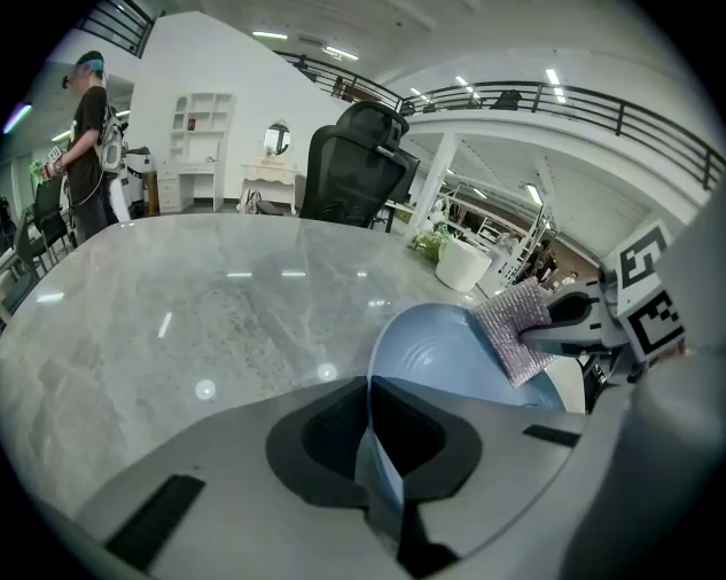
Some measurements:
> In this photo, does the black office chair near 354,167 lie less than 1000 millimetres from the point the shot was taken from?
Yes
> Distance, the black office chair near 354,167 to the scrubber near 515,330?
718 millimetres
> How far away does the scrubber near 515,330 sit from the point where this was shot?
170 millimetres
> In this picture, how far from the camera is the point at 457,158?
3358 millimetres
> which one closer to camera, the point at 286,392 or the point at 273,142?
The point at 286,392
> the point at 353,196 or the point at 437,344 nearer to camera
The point at 437,344
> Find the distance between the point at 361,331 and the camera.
182 millimetres
